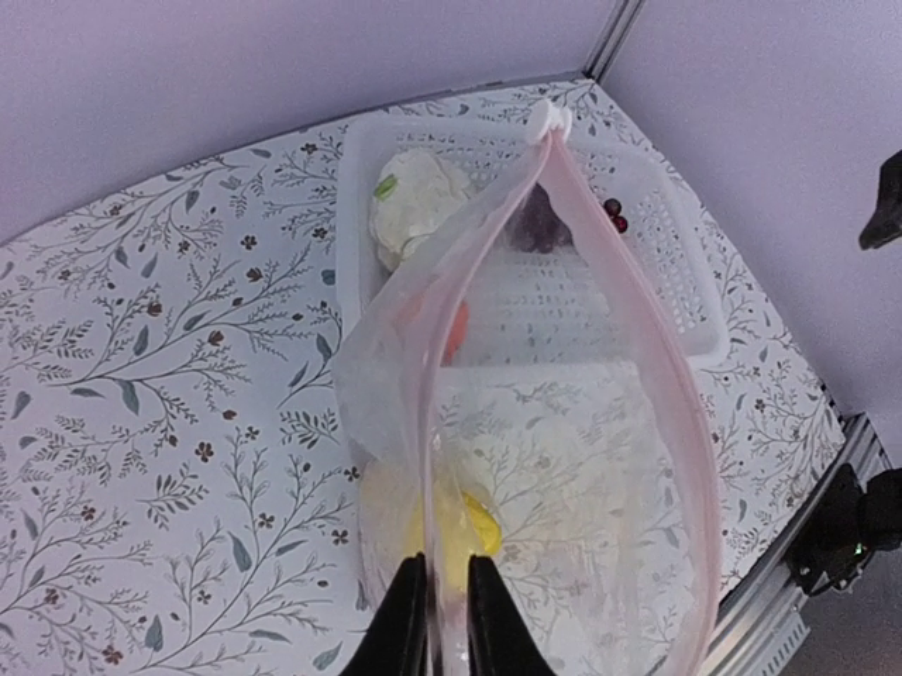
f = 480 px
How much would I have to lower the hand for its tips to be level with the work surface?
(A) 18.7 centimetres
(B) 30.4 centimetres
B
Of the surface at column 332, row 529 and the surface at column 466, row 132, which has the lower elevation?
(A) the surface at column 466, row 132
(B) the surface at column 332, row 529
B
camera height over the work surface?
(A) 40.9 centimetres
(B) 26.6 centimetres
A
